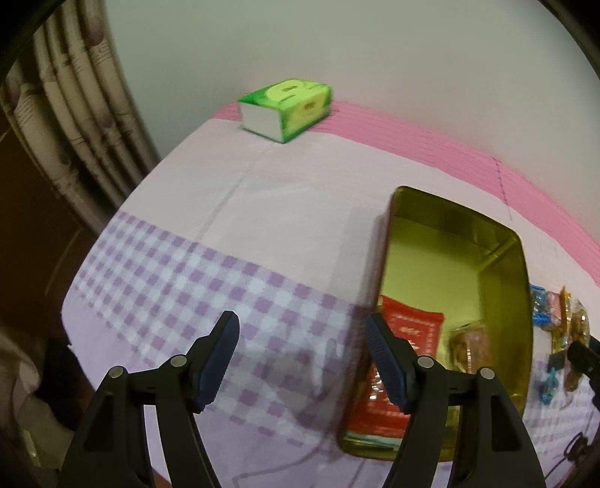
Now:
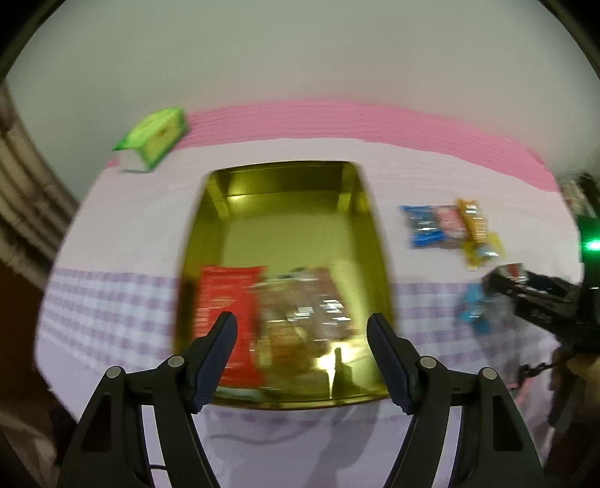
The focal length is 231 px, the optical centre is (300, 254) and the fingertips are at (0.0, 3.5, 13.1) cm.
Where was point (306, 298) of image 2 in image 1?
[472, 356]
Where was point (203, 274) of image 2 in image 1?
[385, 308]
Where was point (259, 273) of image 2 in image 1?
[441, 323]
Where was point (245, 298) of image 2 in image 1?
[427, 347]
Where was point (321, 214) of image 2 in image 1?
[462, 266]
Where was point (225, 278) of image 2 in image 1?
[409, 320]
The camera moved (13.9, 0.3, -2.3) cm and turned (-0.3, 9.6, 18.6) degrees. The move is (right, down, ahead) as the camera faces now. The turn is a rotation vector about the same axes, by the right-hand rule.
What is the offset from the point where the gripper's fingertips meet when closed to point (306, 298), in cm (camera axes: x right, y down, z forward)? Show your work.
Same point in image 1: (472, 356)
Lens distortion: too large to triangulate
Estimated depth ≈ 19.2 cm
Right of the camera = (x − centre x) × depth ÷ focal length = (306 − 300) × 19.2 ÷ 231 = 0.5 cm
Down from the camera = (y − centre y) × depth ÷ focal length = (298 − 254) × 19.2 ÷ 231 = 3.7 cm
Offset = (right, down, depth) − fingertips = (0.5, 3.7, 19.2) − (0.0, 3.5, 13.1) = (0.5, 0.2, 6.1) cm
If I closed now, would that point be between the fingertips? no
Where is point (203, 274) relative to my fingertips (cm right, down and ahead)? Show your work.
Same point in image 1: (385, 308)
Lens distortion: too large to triangulate
Estimated depth ≈ 20.2 cm
Right of the camera ≈ -9.1 cm
Down from the camera ≈ 1.9 cm
Offset = (right, down, depth) − fingertips = (-9.1, 1.9, 20.2) − (0.0, 3.5, 13.1) = (-9.1, -1.6, 7.1) cm
If I closed now, would that point be between the fingertips? no
